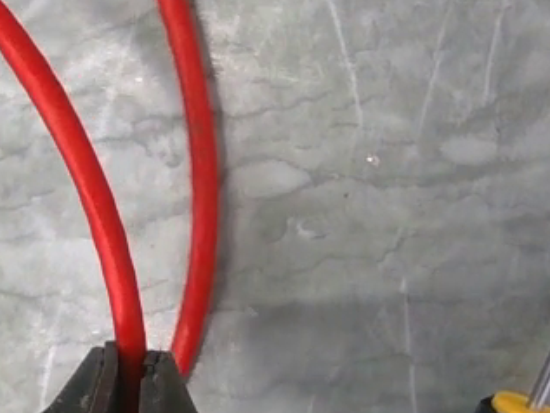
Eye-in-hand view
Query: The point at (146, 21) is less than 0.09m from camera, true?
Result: no
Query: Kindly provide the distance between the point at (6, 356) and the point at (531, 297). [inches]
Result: 4.9in
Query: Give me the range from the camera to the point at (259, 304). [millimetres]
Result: 167mm
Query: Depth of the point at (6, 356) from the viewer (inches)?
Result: 7.3in
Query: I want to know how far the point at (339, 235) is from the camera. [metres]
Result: 0.161m
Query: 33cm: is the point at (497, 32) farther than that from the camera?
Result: no
